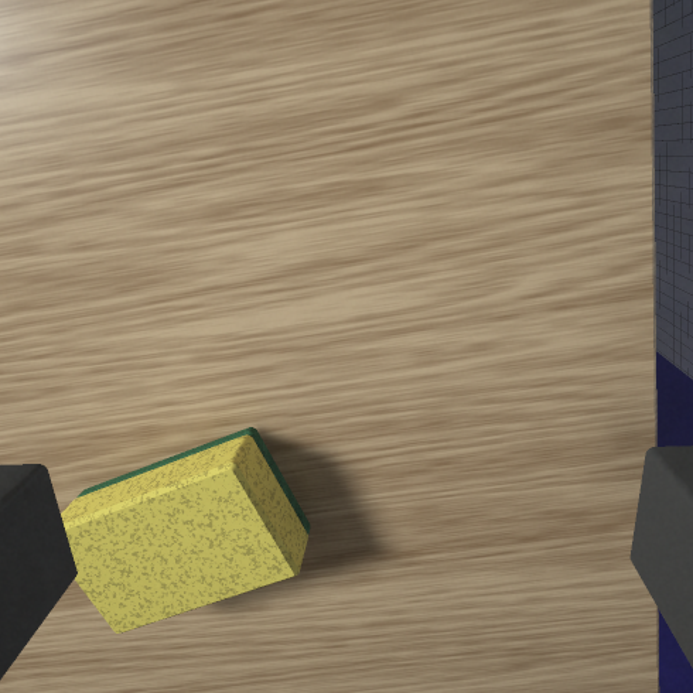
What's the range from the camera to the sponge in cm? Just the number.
22.0
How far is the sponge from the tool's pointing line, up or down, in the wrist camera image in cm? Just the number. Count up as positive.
-9.5
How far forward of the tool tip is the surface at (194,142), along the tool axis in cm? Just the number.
13.4
